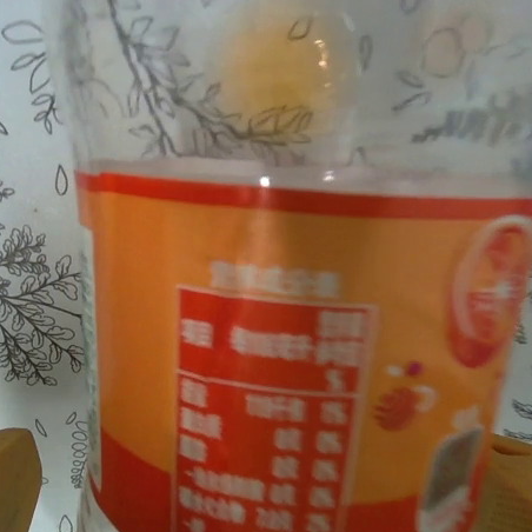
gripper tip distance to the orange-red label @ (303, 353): 0.050 metres
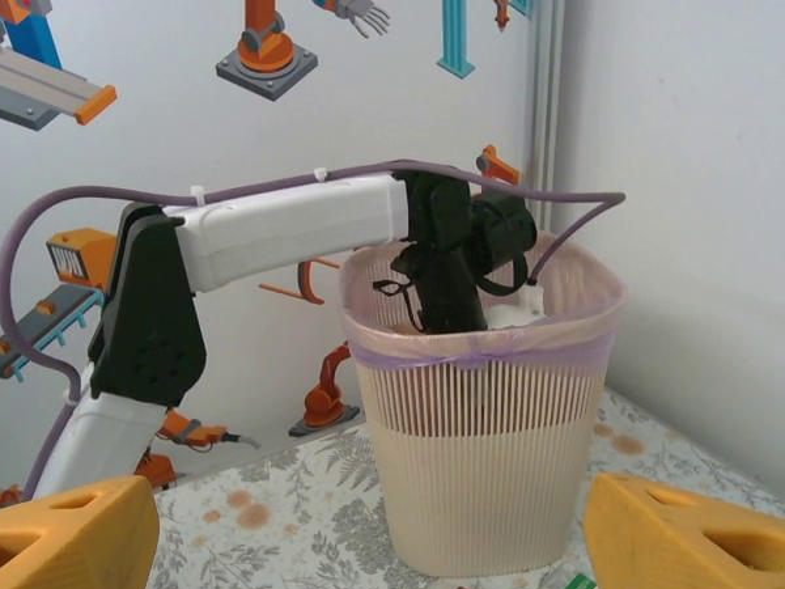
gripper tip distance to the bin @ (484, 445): 0.366 metres
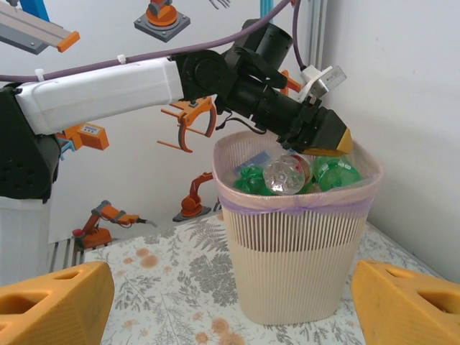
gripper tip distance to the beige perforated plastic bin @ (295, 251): 0.339 metres
